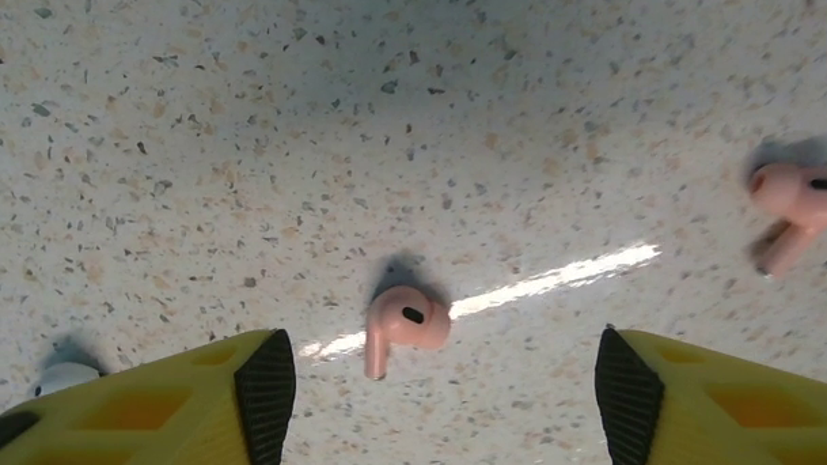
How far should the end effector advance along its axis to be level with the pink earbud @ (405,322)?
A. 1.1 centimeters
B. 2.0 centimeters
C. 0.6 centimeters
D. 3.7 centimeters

D

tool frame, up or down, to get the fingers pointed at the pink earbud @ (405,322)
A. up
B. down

B

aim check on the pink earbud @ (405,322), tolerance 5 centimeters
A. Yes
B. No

A

